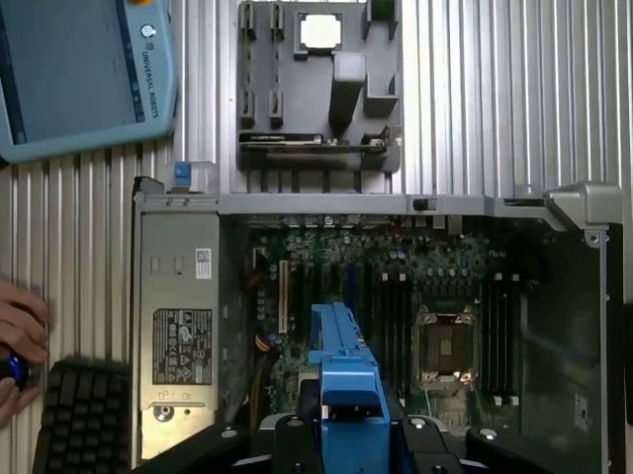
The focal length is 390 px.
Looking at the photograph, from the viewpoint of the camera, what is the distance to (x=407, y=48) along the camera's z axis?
498 mm

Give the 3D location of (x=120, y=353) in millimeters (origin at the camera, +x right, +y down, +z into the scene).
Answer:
(-250, 143, 494)

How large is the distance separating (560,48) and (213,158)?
47.1 centimetres

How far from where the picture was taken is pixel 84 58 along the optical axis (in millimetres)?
464

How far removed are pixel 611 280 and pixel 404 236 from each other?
21.0cm

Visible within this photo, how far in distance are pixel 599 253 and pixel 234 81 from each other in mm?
441

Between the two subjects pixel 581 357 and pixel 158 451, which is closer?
pixel 158 451

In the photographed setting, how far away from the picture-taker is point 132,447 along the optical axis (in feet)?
1.06

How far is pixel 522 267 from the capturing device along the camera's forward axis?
45.6cm

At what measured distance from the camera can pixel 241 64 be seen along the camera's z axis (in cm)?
48.4

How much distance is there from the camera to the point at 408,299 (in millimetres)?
472

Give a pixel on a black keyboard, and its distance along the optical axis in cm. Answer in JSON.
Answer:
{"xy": [83, 414], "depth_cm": 45.9}

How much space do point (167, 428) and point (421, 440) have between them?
298mm

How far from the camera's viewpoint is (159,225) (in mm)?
327

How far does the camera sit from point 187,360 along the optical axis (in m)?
0.33

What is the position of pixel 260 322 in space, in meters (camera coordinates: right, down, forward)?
(-0.066, 0.097, 0.468)

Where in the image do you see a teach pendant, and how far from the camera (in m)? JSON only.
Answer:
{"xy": [83, 73], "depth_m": 0.465}

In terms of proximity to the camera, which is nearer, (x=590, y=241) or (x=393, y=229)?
(x=590, y=241)
